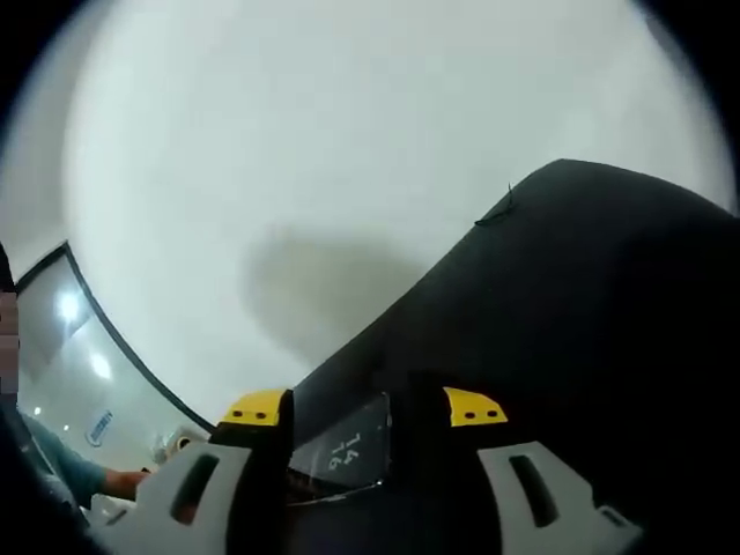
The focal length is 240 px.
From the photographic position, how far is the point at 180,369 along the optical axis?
58.9 cm

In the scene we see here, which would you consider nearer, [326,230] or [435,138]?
[435,138]

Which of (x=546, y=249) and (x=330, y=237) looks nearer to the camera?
(x=546, y=249)

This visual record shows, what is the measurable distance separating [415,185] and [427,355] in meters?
0.168

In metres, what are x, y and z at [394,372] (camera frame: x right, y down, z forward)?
(0.019, 0.068, 0.163)

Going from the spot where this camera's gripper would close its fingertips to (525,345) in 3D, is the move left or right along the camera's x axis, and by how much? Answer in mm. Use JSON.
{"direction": "right", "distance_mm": 61}

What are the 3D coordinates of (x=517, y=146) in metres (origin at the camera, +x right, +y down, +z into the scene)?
(0.151, -0.133, 0.188)

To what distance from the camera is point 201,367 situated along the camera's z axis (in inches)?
20.66

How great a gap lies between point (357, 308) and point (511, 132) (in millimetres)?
280

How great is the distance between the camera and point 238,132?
23.0cm

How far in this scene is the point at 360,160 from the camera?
0.756ft

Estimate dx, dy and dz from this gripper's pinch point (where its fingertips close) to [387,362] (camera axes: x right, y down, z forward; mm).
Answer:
(4, 12, 57)

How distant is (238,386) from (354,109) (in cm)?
63.5

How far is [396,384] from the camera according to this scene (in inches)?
5.90

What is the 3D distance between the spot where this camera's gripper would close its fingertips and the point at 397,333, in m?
0.077

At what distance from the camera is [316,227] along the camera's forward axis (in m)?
0.276

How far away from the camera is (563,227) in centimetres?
10.9

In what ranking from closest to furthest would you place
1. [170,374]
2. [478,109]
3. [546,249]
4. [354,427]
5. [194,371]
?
[546,249]
[354,427]
[478,109]
[194,371]
[170,374]

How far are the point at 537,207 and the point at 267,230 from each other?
0.291 metres

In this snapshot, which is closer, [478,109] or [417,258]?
[478,109]

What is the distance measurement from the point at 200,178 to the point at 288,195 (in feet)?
0.504

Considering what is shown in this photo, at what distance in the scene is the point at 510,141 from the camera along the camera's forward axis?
0.188 metres

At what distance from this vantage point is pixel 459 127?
7.67 inches

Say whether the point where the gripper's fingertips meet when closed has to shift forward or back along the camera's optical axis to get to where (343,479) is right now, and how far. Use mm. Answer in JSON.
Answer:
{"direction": "back", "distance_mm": 25}

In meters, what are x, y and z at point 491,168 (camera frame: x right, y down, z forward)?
(0.125, -0.110, 0.207)

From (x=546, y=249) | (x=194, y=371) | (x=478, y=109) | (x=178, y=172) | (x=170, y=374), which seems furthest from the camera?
(x=170, y=374)
